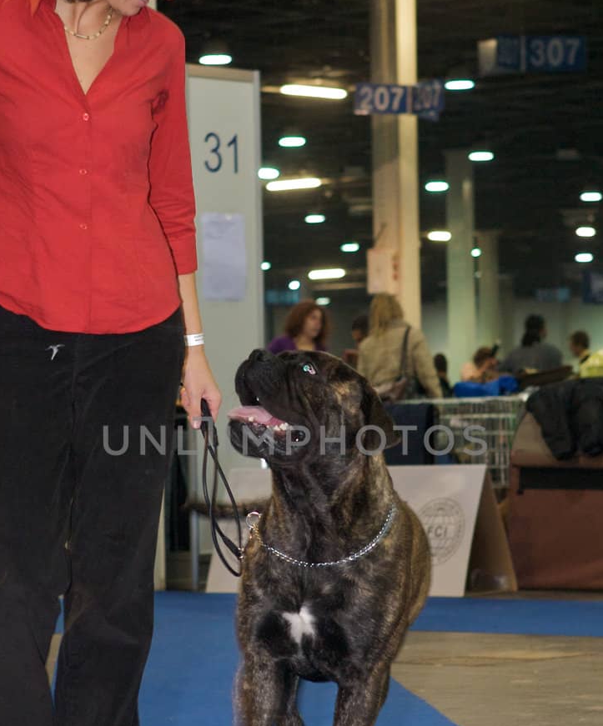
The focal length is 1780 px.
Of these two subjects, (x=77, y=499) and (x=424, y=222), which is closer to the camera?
(x=77, y=499)

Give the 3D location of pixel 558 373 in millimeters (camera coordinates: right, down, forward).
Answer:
(1501, 59, 10397)

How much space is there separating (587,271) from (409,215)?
25.5m

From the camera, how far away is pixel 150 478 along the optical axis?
3.02m

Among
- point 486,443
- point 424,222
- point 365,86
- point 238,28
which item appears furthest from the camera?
point 424,222

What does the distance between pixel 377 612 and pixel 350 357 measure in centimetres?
1301

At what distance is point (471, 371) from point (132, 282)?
14188 mm

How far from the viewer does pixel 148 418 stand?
119 inches

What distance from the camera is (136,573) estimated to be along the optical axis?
2.99 meters

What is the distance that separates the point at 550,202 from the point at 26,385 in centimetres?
3567

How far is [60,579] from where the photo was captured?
2.98m

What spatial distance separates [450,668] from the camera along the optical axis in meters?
6.21

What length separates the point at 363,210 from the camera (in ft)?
128

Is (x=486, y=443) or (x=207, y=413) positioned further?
(x=486, y=443)

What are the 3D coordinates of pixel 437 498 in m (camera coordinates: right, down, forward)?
(0.68, 0.68, 8.89)

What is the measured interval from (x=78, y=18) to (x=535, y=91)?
2313cm

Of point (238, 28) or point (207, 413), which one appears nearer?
point (207, 413)

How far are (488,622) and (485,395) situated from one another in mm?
3265

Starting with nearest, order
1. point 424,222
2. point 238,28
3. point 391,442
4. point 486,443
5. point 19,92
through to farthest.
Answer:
1. point 19,92
2. point 391,442
3. point 486,443
4. point 238,28
5. point 424,222

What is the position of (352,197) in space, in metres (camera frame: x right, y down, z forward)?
(1.04, -3.40, 36.65)

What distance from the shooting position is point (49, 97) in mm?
2934

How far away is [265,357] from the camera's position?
339 centimetres

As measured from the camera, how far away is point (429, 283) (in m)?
50.3
